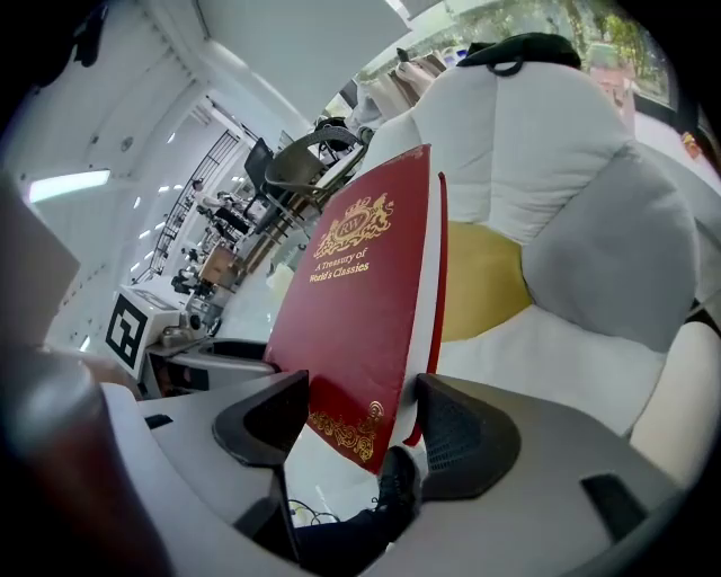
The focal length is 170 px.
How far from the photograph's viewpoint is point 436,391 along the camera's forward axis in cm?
6.5

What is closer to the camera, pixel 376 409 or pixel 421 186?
pixel 376 409

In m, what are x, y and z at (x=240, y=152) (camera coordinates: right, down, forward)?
(-2.888, -3.349, 2.903)

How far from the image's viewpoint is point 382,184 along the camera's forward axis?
0.13 meters

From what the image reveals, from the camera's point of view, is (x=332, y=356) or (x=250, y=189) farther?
(x=250, y=189)

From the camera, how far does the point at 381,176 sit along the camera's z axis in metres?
0.14

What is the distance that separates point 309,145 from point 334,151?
0.40m

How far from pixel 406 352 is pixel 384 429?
0.04 m

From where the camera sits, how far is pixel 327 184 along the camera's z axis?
0.71 m

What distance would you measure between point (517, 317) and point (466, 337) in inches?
4.31

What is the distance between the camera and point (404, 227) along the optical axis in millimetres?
105

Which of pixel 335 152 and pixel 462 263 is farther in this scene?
pixel 335 152

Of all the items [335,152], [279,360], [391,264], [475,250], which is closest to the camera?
[391,264]

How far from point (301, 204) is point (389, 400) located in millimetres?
2617

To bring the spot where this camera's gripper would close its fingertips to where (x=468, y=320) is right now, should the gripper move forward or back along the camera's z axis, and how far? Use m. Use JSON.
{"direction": "forward", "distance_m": 0.204}

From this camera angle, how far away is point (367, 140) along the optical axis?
29.92 inches

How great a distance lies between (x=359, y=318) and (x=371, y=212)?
0.08 metres

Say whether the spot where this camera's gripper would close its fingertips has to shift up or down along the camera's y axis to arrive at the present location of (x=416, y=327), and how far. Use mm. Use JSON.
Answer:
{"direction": "up", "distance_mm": 35}

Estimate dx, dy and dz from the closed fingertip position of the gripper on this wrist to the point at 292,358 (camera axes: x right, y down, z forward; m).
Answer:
(-0.045, -0.001, 0.014)

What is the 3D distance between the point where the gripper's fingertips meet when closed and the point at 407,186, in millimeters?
141

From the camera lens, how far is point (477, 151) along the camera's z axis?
259 mm

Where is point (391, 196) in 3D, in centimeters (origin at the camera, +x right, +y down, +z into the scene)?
(2.4, -7.4, 12.1)

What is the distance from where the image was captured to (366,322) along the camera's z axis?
9.6 cm

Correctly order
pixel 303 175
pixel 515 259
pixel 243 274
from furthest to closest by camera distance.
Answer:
pixel 243 274 > pixel 303 175 > pixel 515 259

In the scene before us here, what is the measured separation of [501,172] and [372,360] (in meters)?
0.42

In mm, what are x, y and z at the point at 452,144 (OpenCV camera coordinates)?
(213, -341, 293)

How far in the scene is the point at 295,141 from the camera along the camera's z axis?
82.6 cm
